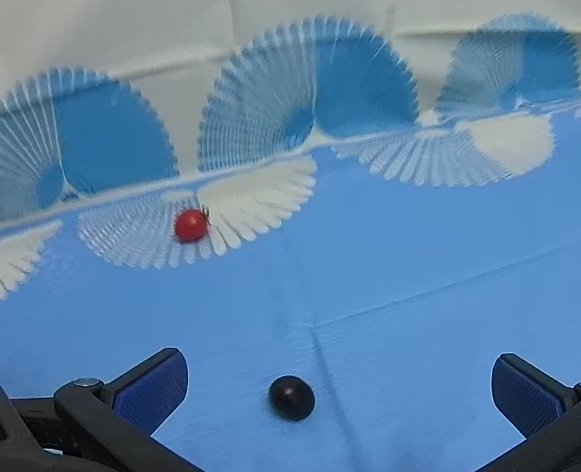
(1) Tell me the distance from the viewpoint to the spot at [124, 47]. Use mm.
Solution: 464 mm
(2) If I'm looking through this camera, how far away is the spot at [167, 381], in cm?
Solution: 11.8 cm
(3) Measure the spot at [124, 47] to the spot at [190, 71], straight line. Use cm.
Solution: 8.0 cm
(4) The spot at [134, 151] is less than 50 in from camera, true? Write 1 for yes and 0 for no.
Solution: 1
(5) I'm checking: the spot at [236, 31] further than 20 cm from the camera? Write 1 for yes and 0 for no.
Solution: 1
